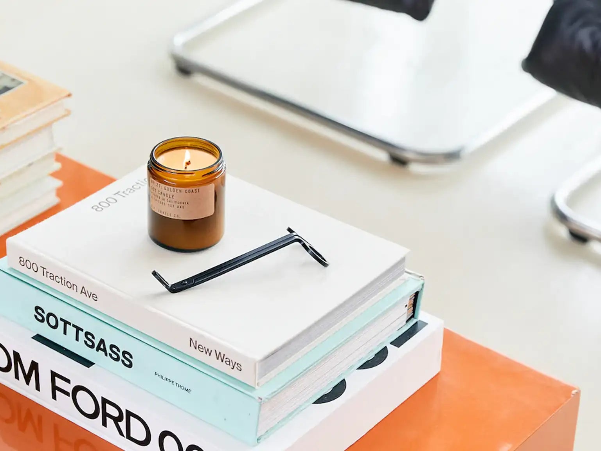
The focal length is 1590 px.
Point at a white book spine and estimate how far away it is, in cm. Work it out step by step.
Location: (132, 311)
Endpoints: (6, 249), (256, 376)
Size in pixels = √((256 − 6)² + (376 − 249)²) = 280 px
Physical size ≈ 24.7 cm
Depth = focal length × physical size / size in pixels = 1590 × 24.7 / 280 = 140.3 cm
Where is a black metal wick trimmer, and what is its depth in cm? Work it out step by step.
Location: (241, 262)
Endpoints: (163, 285), (308, 243)
Size in pixels = √((308 − 163)² + (285 − 243)²) = 151 px
Physical size ≈ 13.7 cm
Depth = focal length × physical size / size in pixels = 1590 × 13.7 / 151 = 144.3 cm
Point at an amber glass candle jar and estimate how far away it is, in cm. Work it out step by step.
Location: (186, 194)
Endpoints: (185, 251), (187, 136)
Size in pixels = √((187 − 185)² + (251 − 136)²) = 115 px
Physical size ≈ 10.5 cm
Depth = focal length × physical size / size in pixels = 1590 × 10.5 / 115 = 145.2 cm
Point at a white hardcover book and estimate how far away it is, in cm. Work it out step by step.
Location: (224, 305)
Endpoints: (6, 250), (391, 282)
Size in pixels = √((391 − 6)² + (282 − 250)²) = 386 px
Physical size ≈ 34.8 cm
Depth = focal length × physical size / size in pixels = 1590 × 34.8 / 386 = 143.3 cm
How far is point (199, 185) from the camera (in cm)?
144.1
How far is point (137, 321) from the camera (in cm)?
140.6
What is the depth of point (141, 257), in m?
1.454
